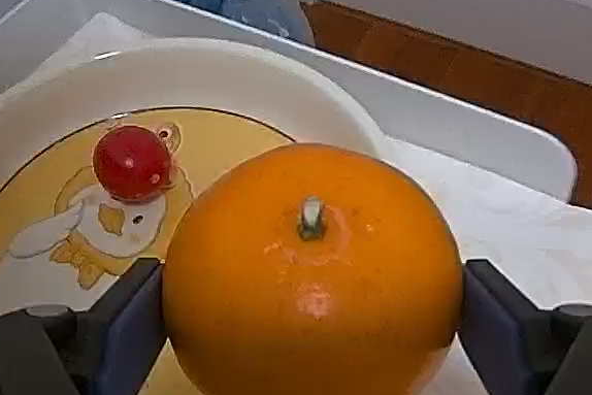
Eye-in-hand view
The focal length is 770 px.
Estimate how far from the lens the plate is.
Answer:
About 30.7 cm.
Estimate how far from the lens the big orange near (310, 293) is.
Answer:
About 11.6 cm.
Estimate how far from the lens the small red fruit is.
Answer:
About 30.2 cm.
